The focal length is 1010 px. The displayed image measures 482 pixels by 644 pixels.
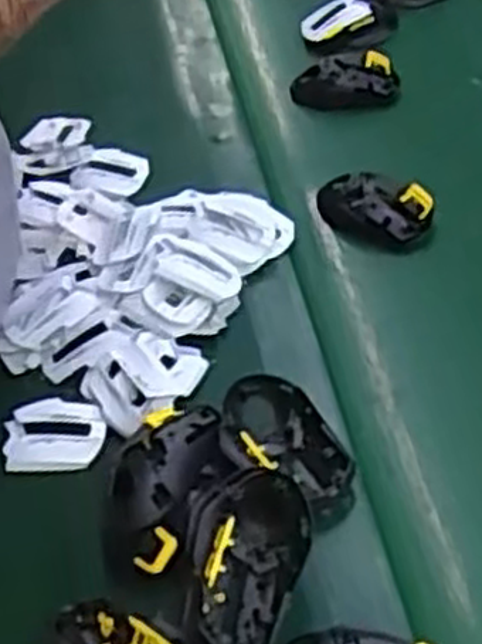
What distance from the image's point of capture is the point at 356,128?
1.098 metres

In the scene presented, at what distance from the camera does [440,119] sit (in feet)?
3.601

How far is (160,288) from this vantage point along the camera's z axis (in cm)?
91.2

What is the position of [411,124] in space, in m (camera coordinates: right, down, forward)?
(0.189, -0.218, 1.098)

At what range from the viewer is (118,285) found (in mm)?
933

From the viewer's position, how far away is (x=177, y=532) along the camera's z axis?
0.752m

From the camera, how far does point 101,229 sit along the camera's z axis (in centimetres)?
101.8

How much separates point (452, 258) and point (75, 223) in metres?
0.377

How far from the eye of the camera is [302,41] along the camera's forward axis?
4.069 feet

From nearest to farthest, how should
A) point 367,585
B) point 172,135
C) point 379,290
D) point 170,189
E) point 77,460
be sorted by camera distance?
1. point 367,585
2. point 77,460
3. point 379,290
4. point 170,189
5. point 172,135

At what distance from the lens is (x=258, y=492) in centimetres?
73.1

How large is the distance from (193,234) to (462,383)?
0.288 meters

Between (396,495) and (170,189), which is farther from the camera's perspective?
(170,189)

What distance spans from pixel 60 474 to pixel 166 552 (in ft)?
0.451

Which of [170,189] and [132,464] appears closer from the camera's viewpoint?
[132,464]

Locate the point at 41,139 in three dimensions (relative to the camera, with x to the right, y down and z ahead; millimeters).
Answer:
(-222, -204, 1133)

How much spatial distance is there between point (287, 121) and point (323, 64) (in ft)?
0.310

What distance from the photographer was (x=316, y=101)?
1.140 metres

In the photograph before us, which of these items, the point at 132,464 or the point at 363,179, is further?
the point at 363,179

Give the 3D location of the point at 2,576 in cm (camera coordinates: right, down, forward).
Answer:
(-17.2, 18.2, 77.6)

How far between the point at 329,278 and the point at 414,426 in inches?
7.16

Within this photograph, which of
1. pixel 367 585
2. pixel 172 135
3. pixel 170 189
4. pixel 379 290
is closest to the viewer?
pixel 367 585
